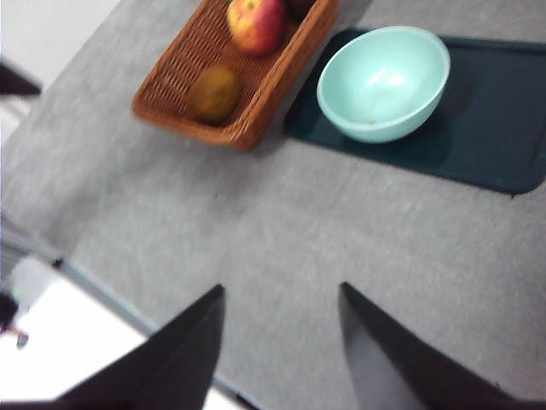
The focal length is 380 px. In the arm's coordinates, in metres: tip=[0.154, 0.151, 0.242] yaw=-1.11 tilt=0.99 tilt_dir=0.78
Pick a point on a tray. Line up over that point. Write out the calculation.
Tray: pixel (482, 138)
Where the gripper would land: (402, 380)
Error right in the image ≈ 0.103 m
Error up in the image ≈ 0.201 m
Image right, in the arm's axes = (cos(yaw), sin(yaw)) = (cos(-1.11), sin(-1.11)) = (0.445, -0.896)
Image up, in the arm's axes = (-sin(yaw), cos(yaw)) = (0.896, 0.445)
Move = error right * image right + error up * image up = 0.103 * (0.445, -0.896) + 0.201 * (0.896, 0.445) = (0.226, -0.003) m
New position = tip + move = (0.154, 0.151) + (0.226, -0.003) = (0.380, 0.148) m
Distance to move = sqrt(0.226^2 + (-0.003)^2) = 0.226 m
Already lined up (within 0.02 m)? 0.226 >= 0.02, so no
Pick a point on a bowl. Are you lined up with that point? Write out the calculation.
Bowl: pixel (381, 84)
Where the gripper would land: (402, 380)
Error right in the image ≈ 0.026 m (as if seen from straight overhead; perspective puts the point's pixel left of the landing spot)
Error up in the image ≈ 0.290 m
Image right, in the arm's axes = (cos(yaw), sin(yaw)) = (cos(-1.11), sin(-1.11)) = (0.445, -0.896)
Image up, in the arm's axes = (-sin(yaw), cos(yaw)) = (0.896, 0.445)
Move = error right * image right + error up * image up = 0.026 * (0.445, -0.896) + 0.290 * (0.896, 0.445) = (0.271, 0.106) m
New position = tip + move = (0.154, 0.151) + (0.271, 0.106) = (0.425, 0.257) m
Distance to move = sqrt(0.271^2 + 0.106^2) = 0.291 m
Lined up (within 0.02 m)? 0.291 >= 0.02, so no
